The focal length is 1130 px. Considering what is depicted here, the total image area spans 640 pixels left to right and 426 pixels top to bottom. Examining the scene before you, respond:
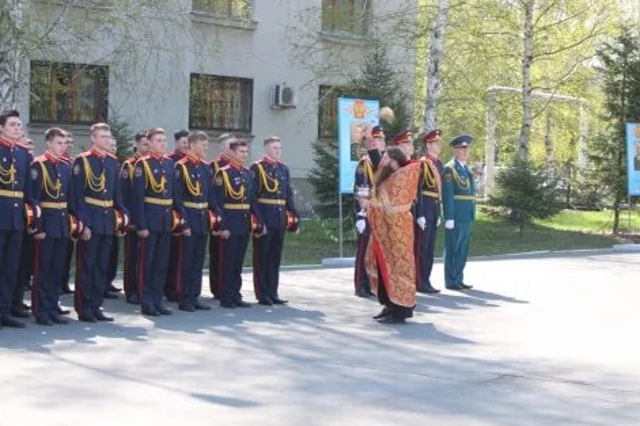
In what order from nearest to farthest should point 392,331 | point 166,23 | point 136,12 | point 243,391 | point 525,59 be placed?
point 243,391, point 392,331, point 136,12, point 166,23, point 525,59

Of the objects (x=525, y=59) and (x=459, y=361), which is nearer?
(x=459, y=361)

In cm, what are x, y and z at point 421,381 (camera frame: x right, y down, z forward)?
(75, 125, 834)

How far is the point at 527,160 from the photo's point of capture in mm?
25416

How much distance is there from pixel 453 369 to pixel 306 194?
1985cm

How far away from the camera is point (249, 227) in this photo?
12606 mm

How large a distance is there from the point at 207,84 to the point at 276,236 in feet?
48.9

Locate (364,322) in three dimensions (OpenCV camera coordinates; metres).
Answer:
(0.46, 1.12, 11.58)

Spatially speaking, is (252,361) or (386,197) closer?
(252,361)

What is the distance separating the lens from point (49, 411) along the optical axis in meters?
7.14

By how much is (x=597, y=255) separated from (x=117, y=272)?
992cm

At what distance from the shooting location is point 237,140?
12.6 meters

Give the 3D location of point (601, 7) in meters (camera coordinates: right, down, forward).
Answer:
(7.26, -5.31, 29.08)

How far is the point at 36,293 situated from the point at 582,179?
19.4 metres

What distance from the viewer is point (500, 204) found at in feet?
80.3

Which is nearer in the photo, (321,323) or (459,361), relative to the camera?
(459,361)

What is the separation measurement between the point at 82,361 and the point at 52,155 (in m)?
2.80

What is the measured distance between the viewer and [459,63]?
94.0 feet

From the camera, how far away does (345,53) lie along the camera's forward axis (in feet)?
94.5

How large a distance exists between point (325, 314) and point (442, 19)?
1093cm

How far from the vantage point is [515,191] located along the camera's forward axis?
24418 mm

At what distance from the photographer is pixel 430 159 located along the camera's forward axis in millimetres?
14449

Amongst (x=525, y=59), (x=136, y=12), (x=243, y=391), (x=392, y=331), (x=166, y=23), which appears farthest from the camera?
(x=525, y=59)
